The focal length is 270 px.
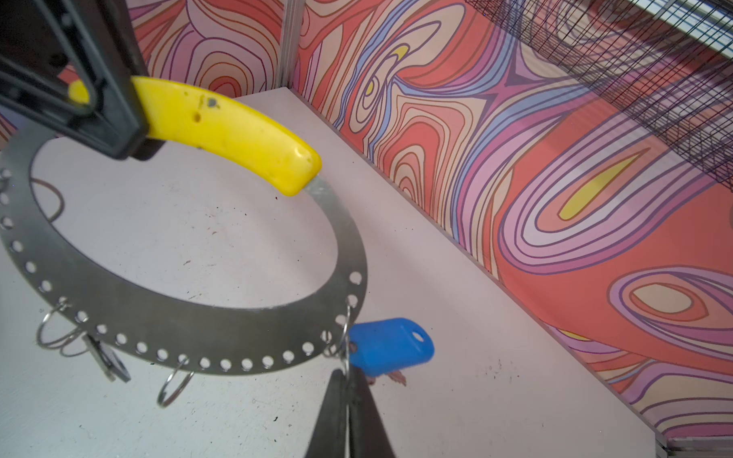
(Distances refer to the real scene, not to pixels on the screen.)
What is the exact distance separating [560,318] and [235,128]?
744 millimetres

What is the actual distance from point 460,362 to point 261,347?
480 mm

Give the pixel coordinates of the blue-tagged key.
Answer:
(390,349)

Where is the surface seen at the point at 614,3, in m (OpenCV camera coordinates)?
(0.337, -0.290, 0.405)

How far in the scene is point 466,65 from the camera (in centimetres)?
53.8

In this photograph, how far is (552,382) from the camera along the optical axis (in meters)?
0.550

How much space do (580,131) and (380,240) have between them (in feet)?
1.256

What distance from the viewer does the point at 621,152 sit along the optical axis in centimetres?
46.8

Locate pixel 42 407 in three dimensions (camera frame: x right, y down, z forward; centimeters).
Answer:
(-35.5, 18.4, 26.5)

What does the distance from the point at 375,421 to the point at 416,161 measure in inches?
25.68

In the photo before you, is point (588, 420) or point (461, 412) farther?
point (588, 420)

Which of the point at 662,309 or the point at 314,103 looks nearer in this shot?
the point at 662,309

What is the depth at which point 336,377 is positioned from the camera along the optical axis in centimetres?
8.6

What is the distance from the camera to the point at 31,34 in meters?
0.084

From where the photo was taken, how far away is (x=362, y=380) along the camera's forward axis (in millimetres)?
85

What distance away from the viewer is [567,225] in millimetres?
552

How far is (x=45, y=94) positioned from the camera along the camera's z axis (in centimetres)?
7.0

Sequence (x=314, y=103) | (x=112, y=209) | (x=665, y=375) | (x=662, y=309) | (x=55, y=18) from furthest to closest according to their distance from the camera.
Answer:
(x=314, y=103) → (x=665, y=375) → (x=662, y=309) → (x=112, y=209) → (x=55, y=18)
